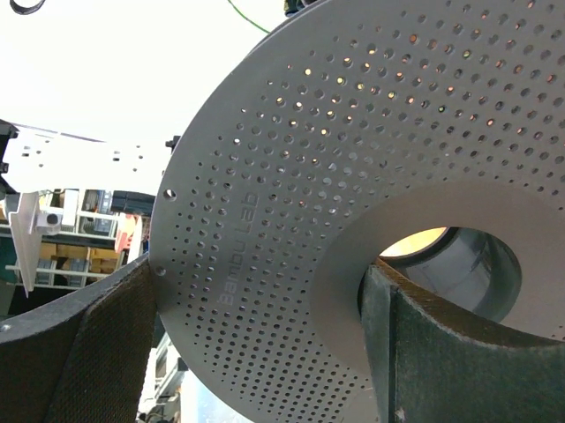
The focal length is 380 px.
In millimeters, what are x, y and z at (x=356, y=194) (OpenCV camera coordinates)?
(21, -5, 110)

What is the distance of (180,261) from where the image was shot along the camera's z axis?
0.115 metres

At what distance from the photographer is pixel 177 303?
120 millimetres

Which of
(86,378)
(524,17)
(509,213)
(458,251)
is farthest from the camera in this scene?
(458,251)

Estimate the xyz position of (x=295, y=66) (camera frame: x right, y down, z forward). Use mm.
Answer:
(3, -36, 94)

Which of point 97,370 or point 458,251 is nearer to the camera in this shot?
point 97,370

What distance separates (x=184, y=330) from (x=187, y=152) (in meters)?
0.059

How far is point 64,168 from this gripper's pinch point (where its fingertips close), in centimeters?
41.0

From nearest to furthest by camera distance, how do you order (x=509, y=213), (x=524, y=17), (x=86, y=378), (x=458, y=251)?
(x=86, y=378)
(x=524, y=17)
(x=509, y=213)
(x=458, y=251)

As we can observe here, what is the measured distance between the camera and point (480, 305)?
131 millimetres

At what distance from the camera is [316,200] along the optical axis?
109mm

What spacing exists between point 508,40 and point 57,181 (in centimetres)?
49.9

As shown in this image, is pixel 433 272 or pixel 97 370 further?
pixel 433 272

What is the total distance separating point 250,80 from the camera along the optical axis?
96 mm

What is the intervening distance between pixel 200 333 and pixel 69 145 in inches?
17.14

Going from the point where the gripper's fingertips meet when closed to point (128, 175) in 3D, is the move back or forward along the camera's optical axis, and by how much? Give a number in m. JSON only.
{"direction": "forward", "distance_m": 0.326}

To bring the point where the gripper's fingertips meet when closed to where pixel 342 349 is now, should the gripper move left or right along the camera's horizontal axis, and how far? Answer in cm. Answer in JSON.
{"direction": "right", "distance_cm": 2.9}

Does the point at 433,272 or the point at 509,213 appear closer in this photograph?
the point at 509,213

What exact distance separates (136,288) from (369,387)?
0.215ft

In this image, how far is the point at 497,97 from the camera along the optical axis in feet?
0.322

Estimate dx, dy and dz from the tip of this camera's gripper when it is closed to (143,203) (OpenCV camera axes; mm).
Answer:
(-281, -36, 635)

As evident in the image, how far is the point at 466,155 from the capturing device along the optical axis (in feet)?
0.350

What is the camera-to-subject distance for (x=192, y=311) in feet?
0.399

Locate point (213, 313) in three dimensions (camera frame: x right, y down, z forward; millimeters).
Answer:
(-23, 33, 123)

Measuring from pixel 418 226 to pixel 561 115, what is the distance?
47 mm

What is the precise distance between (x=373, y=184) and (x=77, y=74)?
17.49 inches

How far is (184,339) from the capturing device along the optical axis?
0.127 m
